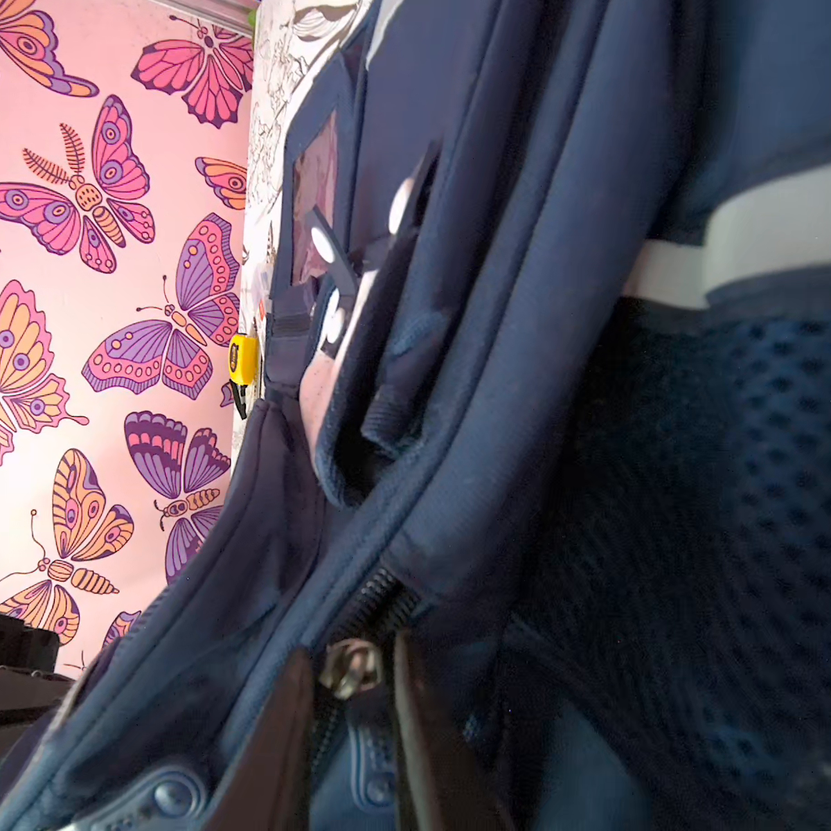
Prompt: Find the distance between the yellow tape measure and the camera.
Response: 0.566 metres.

